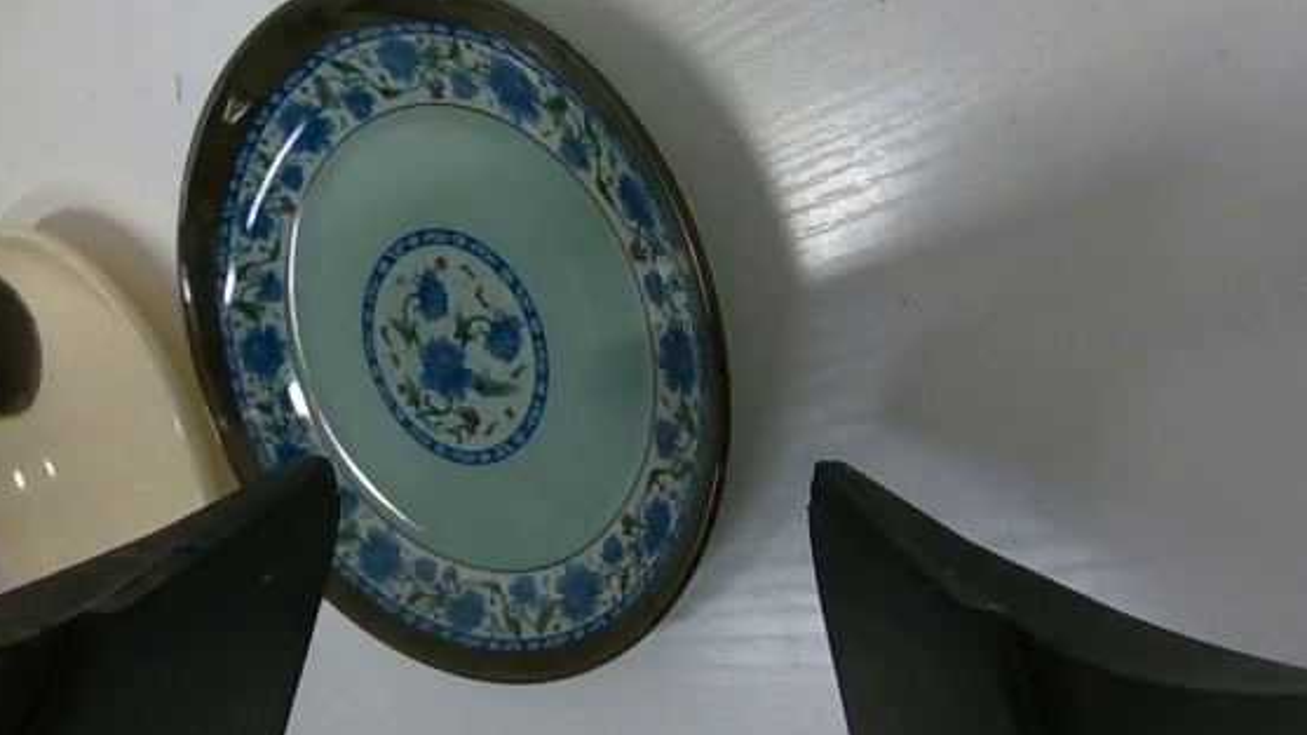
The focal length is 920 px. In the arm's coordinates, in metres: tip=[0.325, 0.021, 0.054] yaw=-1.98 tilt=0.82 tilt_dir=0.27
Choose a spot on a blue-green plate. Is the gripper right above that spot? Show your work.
Blue-green plate: pixel (451, 297)
Going straight down, the gripper lands at: (665, 428)
Error right in the picture ≈ -0.054 m
Error up in the picture ≈ 0.019 m
Picture right, in the arm's axes = (cos(yaw), sin(yaw)) = (cos(-1.98), sin(-1.98)) = (-0.398, -0.917)
Picture up, in the arm's axes = (-sin(yaw), cos(yaw)) = (0.917, -0.398)
Move = error right × picture right + error up × picture up = -0.054 × (-0.398, -0.917) + 0.019 × (0.917, -0.398) = (0.039, 0.042) m
New position = tip + move = (0.325, 0.021) + (0.039, 0.042) = (0.364, 0.063) m
Distance to move = √(0.039² + 0.042²) = 0.057 m
Lined up (within 0.02 m)? 0.057 ≥ 0.02, so no
